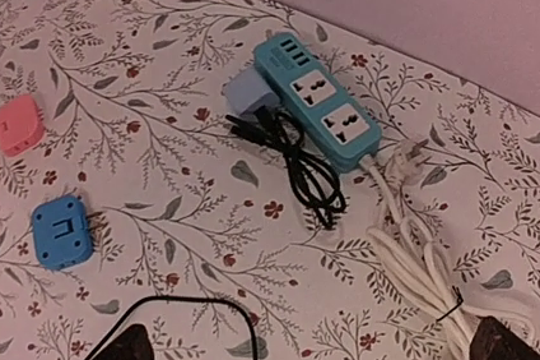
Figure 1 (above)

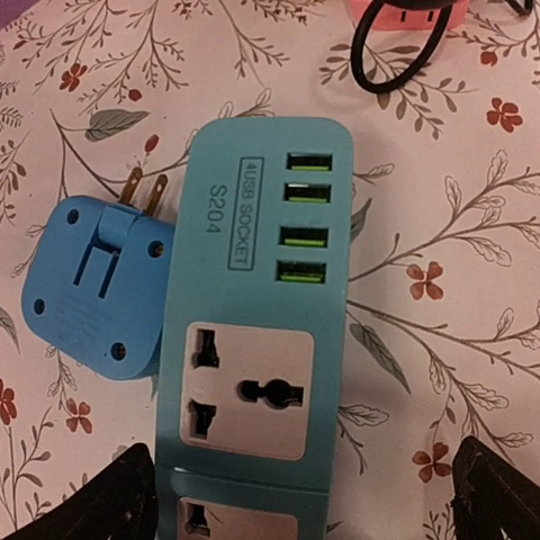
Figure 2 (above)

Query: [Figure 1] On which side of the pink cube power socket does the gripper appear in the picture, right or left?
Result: right
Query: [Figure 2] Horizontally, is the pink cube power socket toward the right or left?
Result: right
